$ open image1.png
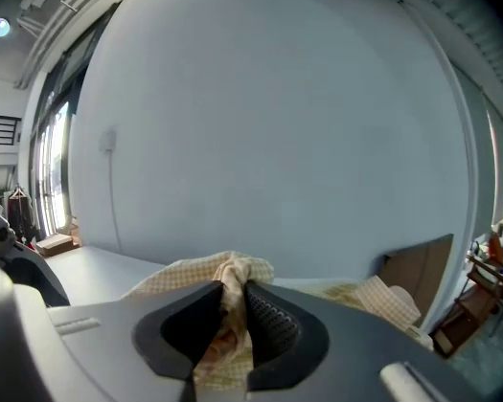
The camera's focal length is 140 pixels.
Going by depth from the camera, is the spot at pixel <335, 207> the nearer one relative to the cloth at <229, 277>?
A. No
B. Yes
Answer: A
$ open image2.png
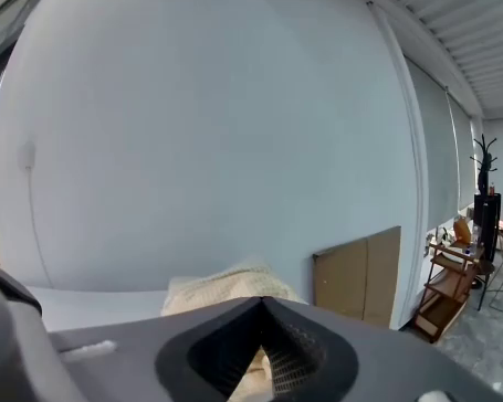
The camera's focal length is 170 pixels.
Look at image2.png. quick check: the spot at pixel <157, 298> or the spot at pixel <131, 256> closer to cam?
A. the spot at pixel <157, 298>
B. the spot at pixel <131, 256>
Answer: A
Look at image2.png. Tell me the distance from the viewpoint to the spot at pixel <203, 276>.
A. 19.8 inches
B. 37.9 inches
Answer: A
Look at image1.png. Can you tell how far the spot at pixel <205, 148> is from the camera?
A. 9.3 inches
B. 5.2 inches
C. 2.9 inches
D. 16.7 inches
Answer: D
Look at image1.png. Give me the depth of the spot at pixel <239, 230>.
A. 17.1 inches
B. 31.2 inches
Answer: A
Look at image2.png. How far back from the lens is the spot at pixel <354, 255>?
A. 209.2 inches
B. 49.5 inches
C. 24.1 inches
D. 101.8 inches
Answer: C
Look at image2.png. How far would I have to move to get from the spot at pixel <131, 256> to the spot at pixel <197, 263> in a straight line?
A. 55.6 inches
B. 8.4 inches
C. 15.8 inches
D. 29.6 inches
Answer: B
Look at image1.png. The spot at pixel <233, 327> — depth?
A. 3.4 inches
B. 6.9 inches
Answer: A
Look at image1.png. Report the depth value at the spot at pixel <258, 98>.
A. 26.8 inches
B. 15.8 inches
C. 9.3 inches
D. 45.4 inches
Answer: B
